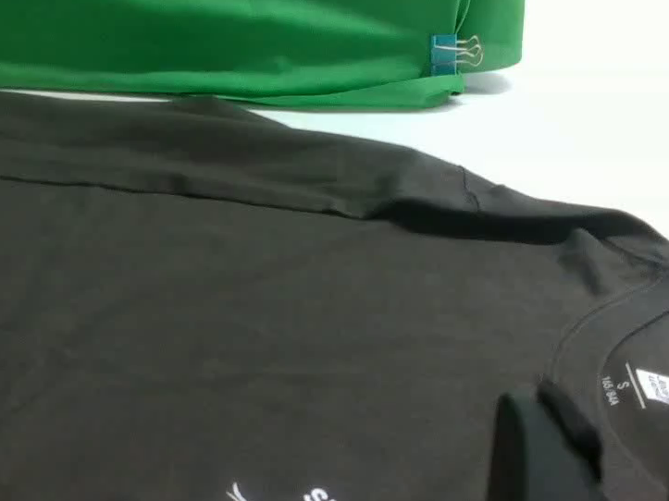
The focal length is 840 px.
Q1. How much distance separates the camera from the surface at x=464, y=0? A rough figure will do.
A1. roughly 26 in

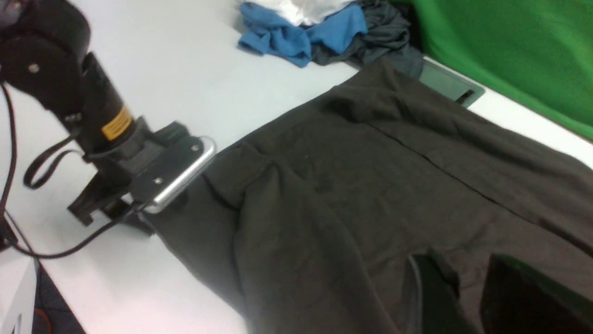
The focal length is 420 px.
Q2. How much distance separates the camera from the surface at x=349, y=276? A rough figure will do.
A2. roughly 19 in

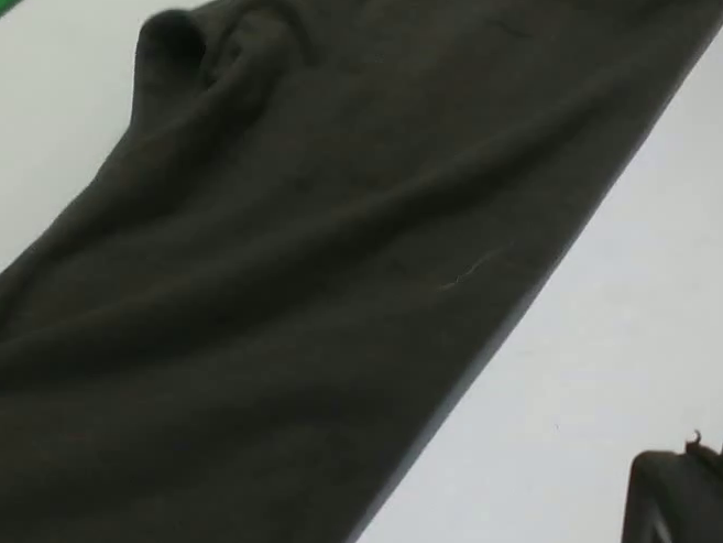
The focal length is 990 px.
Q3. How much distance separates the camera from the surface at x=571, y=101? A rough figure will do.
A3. roughly 20 in

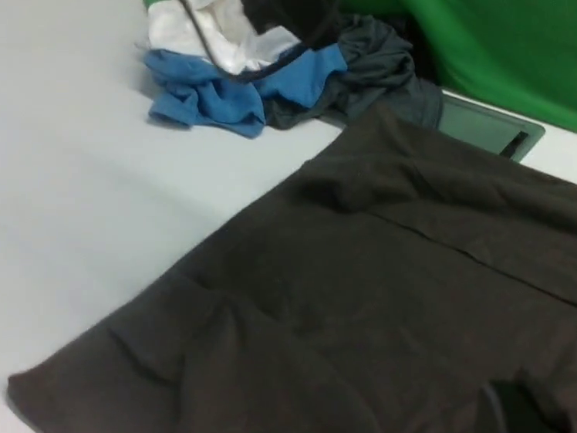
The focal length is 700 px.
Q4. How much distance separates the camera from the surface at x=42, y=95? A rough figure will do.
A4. roughly 35 in

